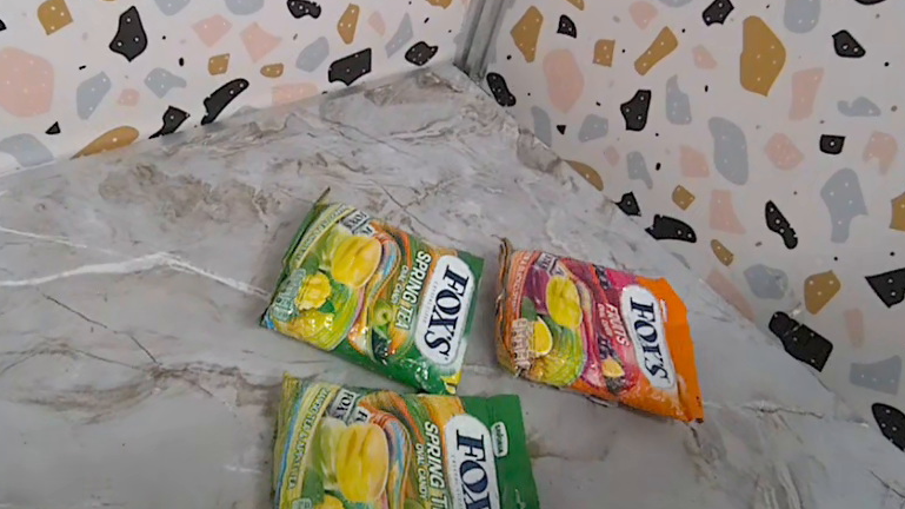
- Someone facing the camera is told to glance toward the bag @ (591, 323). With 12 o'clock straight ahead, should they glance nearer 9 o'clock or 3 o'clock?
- 9 o'clock
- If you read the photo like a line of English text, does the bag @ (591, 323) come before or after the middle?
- After
